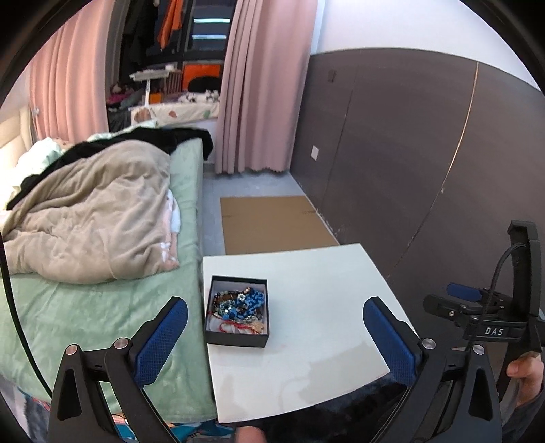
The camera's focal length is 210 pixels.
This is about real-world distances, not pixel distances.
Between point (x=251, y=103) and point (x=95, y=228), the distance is 1470 mm.
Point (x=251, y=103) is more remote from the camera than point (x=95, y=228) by 1009 mm.
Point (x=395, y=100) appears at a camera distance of 690 mm.
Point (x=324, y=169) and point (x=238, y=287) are 1213 mm apart.
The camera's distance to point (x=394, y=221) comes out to 837 mm.
